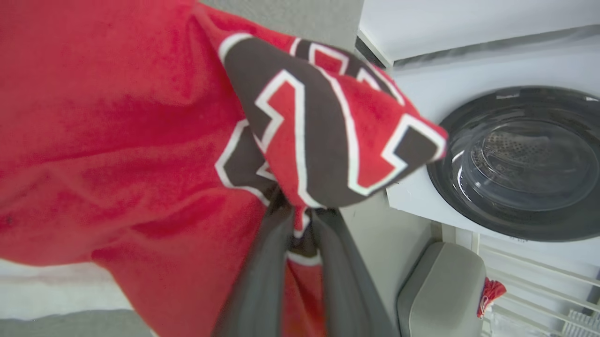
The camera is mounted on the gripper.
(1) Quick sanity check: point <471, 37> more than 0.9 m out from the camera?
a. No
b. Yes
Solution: a
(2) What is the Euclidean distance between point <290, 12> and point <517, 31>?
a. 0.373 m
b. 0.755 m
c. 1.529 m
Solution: b
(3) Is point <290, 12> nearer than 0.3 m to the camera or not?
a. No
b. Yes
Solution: b
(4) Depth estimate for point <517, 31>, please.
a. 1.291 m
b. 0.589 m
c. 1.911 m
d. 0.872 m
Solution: b
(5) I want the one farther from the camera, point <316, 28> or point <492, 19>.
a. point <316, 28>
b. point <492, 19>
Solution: b
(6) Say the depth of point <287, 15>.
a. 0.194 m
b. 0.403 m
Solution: a
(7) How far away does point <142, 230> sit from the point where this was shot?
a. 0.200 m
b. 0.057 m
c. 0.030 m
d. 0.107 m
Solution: d
